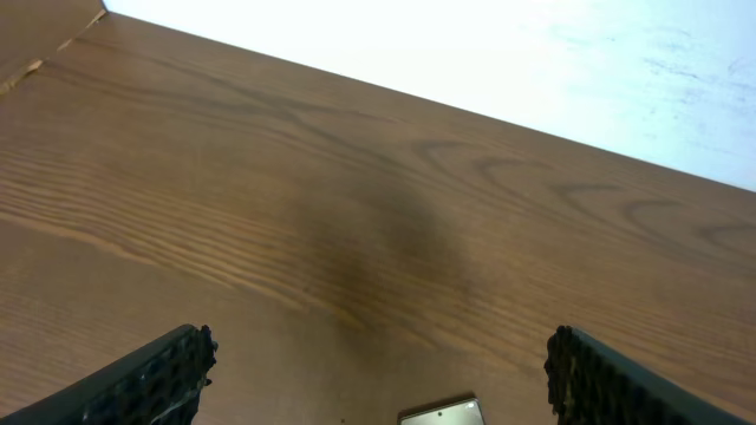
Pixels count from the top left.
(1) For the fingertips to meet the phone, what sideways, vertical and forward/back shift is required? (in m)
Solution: I'd say 0.079 m right, 0.245 m down and 0.166 m forward.
